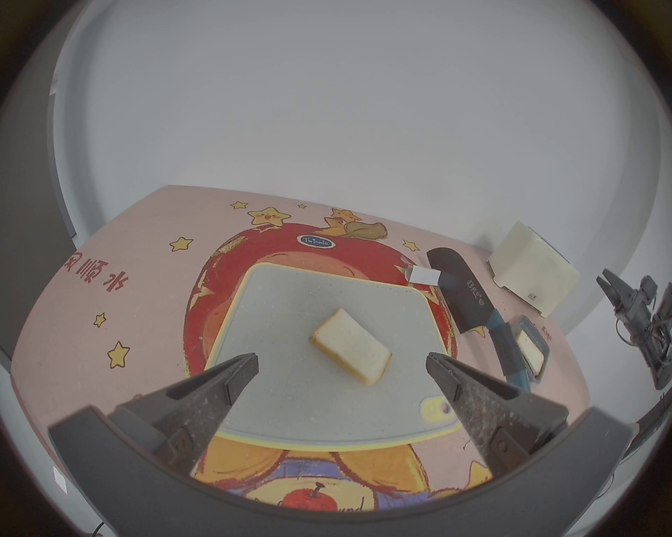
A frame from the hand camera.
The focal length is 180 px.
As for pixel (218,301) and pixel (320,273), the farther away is pixel (320,273).
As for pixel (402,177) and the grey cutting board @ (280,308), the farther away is pixel (402,177).
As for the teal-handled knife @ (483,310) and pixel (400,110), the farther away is pixel (400,110).
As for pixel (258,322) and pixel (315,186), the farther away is pixel (315,186).
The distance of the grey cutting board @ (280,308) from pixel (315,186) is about 33.2 cm.
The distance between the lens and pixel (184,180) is 37.4 cm.
